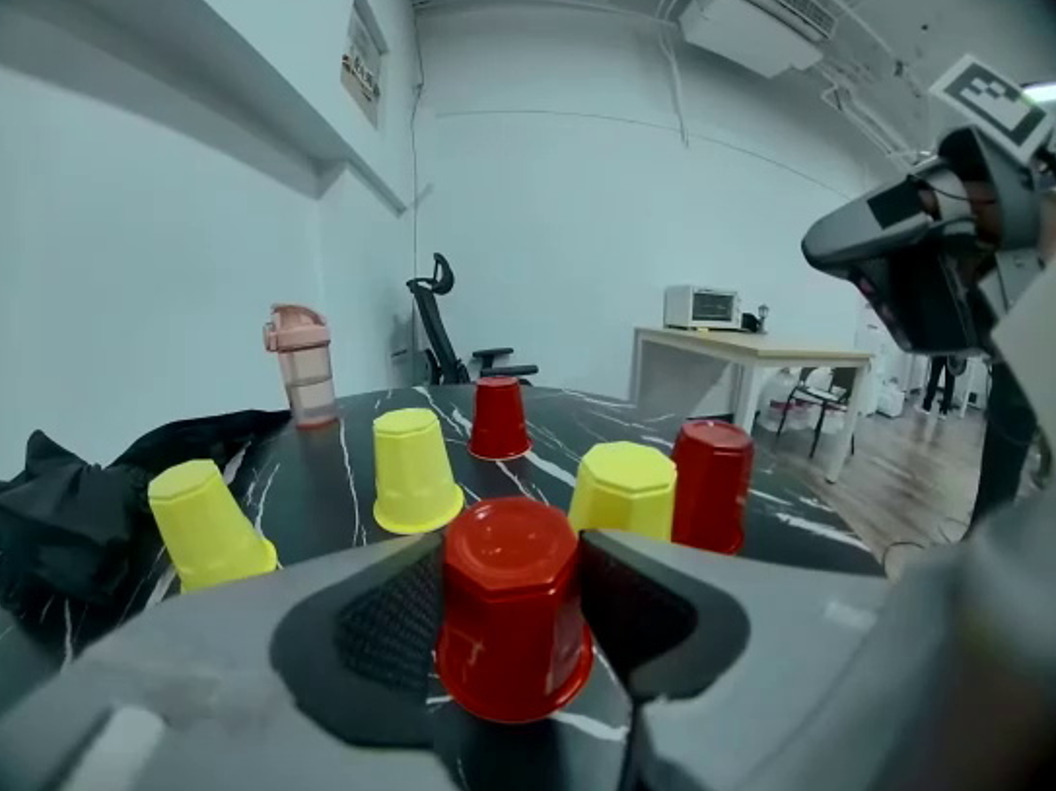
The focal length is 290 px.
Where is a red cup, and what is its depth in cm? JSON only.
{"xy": [516, 638], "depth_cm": 8.7}
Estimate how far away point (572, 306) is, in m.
1.699
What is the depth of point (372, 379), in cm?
113.9
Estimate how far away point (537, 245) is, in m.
1.600
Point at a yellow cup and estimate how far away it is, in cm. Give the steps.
Pixel: (415, 488)
Edge pixels: (376, 471), (450, 471)
Span in the image = 450 - 376 = 74 px
True span ≈ 5.3 cm
Distance = focal length × true span / span in the image = 290 × 5.3 / 74 = 20.8 cm
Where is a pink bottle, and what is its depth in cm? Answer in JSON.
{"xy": [298, 337], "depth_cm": 35.9}
